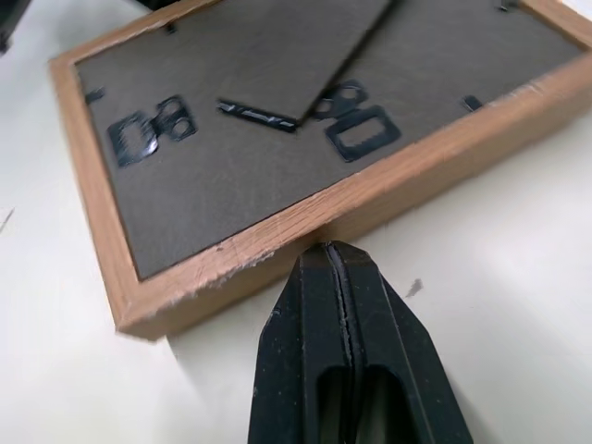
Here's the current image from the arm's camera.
- At what distance from the camera does the spot at pixel (520, 121) appear in cm? Number only.
= 10.3
- Say the depth of the spot at pixel (318, 128). In cm, please. Number only.
= 10.9
- Tell me the distance from the viewpoint to the spot at pixel (92, 352). In cm, please. Number only.
= 11.2
- Please report the distance between the lens and the spot at pixel (443, 78). In cm, please. Number only.
= 11.0
- Checking: how far is the spot at pixel (510, 248) from my camera right now in cm? Number only.
= 10.9
- Is the spot at pixel (76, 141) more than 8 cm from where the picture was taken? Reply YES or NO.
= YES.
